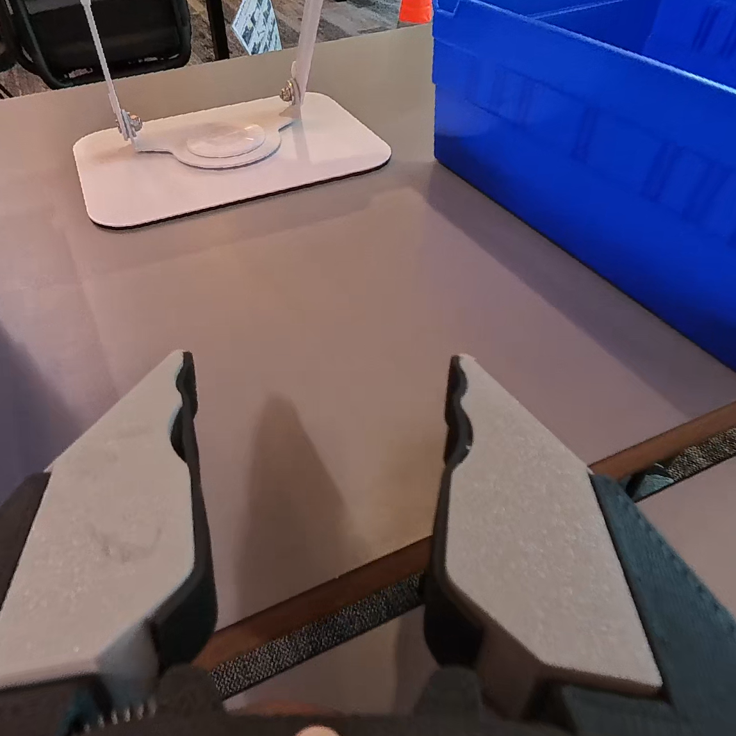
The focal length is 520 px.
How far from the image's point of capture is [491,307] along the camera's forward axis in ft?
0.931

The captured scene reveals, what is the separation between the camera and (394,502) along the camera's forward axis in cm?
19.8

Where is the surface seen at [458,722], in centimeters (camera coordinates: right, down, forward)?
(0.9, 3.6, 5.1)

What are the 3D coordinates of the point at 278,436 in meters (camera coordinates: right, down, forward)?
(-0.040, 0.031, 0.219)

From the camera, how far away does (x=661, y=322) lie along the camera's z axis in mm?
277

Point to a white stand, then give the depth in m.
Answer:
(234, 159), 0.390 m

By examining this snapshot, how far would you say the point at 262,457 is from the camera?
0.693 feet

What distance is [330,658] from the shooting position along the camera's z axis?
158mm

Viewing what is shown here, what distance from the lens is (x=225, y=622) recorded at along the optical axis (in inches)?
6.40

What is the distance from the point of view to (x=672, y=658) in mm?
64

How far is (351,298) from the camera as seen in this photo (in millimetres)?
287
